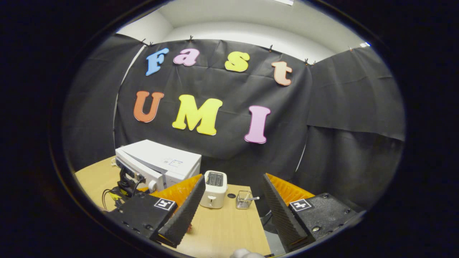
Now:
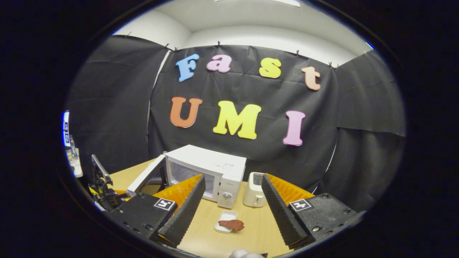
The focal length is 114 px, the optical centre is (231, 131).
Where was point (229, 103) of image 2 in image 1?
[190, 96]
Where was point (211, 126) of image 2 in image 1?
[171, 121]
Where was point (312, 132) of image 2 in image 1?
[279, 130]
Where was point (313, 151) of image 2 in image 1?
[280, 149]
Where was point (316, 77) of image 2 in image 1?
[287, 72]
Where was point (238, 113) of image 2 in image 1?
[198, 107]
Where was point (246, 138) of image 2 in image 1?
[206, 134]
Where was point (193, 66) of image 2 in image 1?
[161, 60]
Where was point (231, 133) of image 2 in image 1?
[190, 128]
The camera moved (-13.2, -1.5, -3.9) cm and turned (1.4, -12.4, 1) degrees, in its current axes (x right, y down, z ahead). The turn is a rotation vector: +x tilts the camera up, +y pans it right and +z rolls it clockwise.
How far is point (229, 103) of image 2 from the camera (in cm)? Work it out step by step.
In image 1: (190, 96)
Lens distortion: too large to triangulate
Depth by eye ~ 92.8 cm
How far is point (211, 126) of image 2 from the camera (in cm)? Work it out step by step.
In image 1: (171, 121)
Lens distortion: too large to triangulate
Depth by eye ~ 95.1 cm
